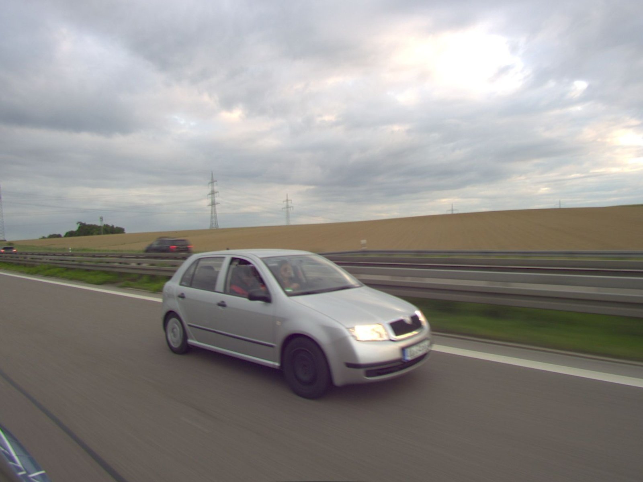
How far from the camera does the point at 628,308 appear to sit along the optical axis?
5.60 m

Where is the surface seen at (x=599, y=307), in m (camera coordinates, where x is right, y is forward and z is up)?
(4.03, 5.80, -0.94)

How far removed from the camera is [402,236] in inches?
3049

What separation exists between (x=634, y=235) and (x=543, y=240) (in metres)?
10.8

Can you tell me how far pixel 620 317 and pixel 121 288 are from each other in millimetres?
14426

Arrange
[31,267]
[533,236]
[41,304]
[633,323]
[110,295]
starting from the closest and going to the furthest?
[633,323], [41,304], [110,295], [31,267], [533,236]

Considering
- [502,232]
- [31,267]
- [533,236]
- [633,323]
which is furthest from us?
[502,232]

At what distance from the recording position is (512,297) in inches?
258

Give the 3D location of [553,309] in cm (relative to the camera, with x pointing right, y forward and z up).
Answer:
(385, 666, -112)

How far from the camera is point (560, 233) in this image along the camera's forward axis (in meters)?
62.1

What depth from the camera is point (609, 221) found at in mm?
78211

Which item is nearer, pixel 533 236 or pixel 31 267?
pixel 31 267

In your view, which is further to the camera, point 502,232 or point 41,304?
point 502,232

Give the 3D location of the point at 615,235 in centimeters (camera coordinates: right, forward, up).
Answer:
(3957, 5384, 68)

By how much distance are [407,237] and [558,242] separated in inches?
1063

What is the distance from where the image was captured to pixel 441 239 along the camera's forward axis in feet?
215

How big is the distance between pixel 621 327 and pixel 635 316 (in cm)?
25

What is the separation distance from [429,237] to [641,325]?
67607 mm

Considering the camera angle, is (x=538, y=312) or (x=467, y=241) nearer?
(x=538, y=312)

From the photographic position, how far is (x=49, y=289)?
47.6 feet

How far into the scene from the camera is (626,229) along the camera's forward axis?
2370 inches

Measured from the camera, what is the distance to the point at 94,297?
38.9 ft

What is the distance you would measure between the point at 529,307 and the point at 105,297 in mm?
11372
